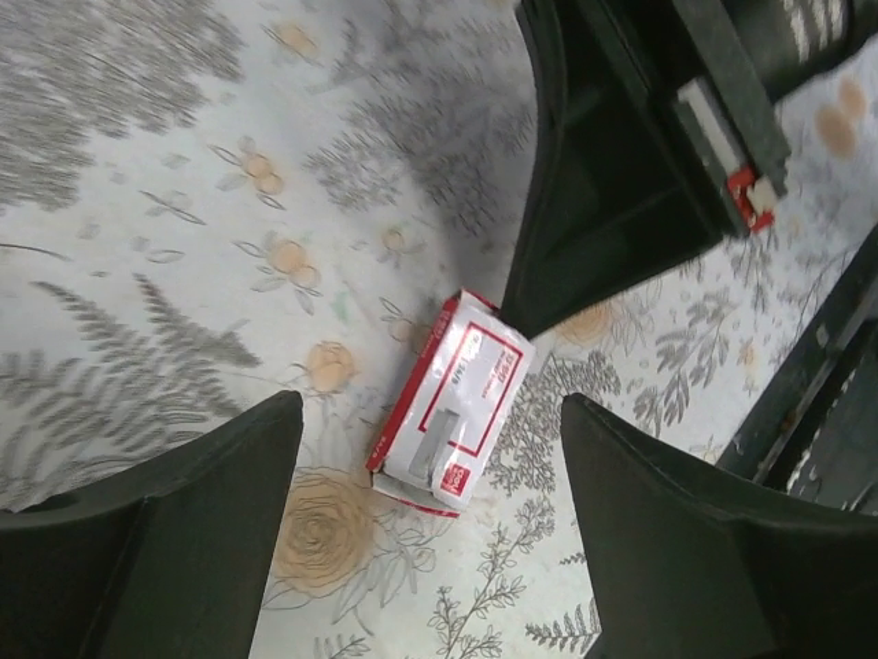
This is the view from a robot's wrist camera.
the staples forward distance from tips along the gripper's pointing direction: 2.2 cm
hand lateral shift for the staples: 0.8 cm to the right
